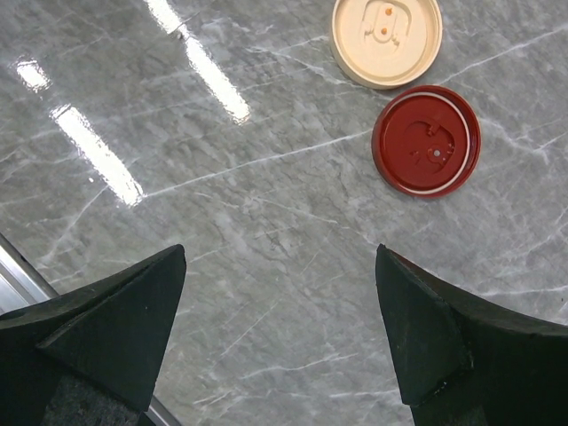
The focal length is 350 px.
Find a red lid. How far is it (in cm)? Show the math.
Position in the image: (427, 133)
Opposite edges: (426, 86), (426, 197)
Size in the image = 197 − 86 = 111 px
Real size ≈ 11.7 cm
Distance from the camera = focal length × real size / size in the image = 350 × 11.7 / 111 = 36.9 cm
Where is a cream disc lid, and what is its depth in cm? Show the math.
Position in the image: (385, 42)
Opposite edges: (332, 44), (440, 44)
Size in the image = 440 − 332 = 108 px
Real size ≈ 11.4 cm
Distance from the camera = focal length × real size / size in the image = 350 × 11.4 / 108 = 36.9 cm
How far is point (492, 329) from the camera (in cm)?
6.3
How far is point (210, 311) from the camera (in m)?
0.367
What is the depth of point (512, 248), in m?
0.409
